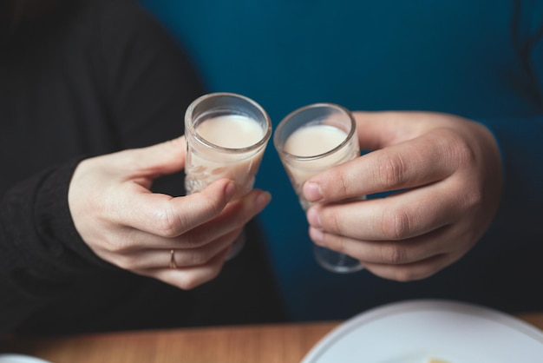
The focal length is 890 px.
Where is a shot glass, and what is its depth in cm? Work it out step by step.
Pixel: (315, 155)
Endpoints: (311, 105), (332, 270)
Size in pixels = sqrt((332 - 311)^2 + (270 - 105)^2) = 166 px
Physical size: about 8.6 cm
Distance = focal length * physical size / size in pixels = 890 * 8.6 / 166 = 46.1 cm
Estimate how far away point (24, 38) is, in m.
0.597
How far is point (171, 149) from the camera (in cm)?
46.1
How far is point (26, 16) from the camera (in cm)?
59.1
